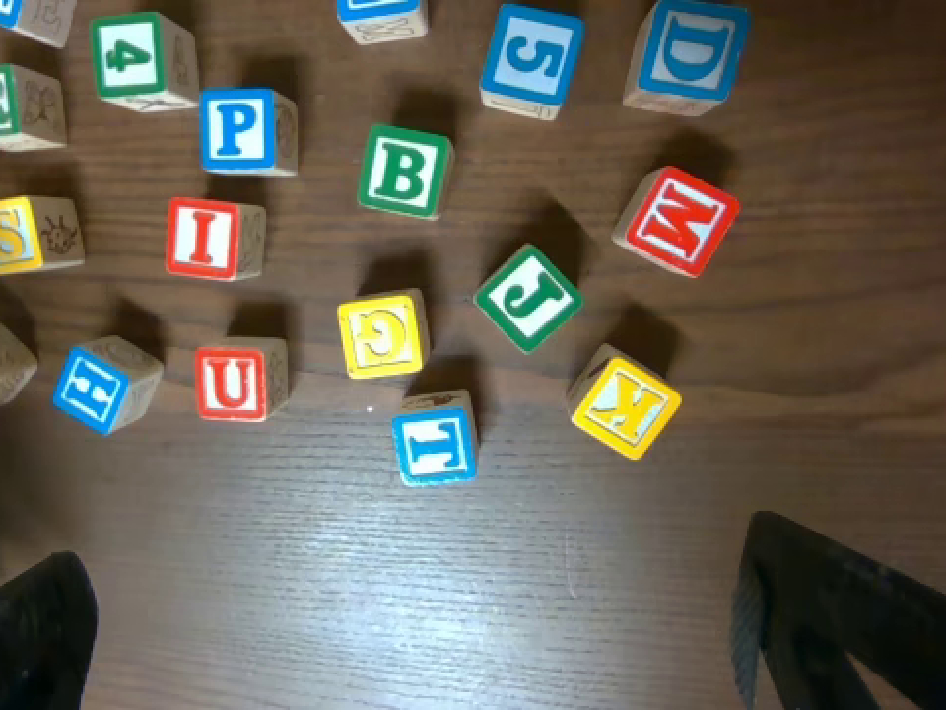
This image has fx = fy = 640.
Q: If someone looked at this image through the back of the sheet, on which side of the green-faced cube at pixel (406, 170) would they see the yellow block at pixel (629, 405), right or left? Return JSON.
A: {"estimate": "left"}
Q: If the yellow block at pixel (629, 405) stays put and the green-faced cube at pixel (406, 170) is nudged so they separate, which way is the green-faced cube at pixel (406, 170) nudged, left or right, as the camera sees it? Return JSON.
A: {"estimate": "left"}
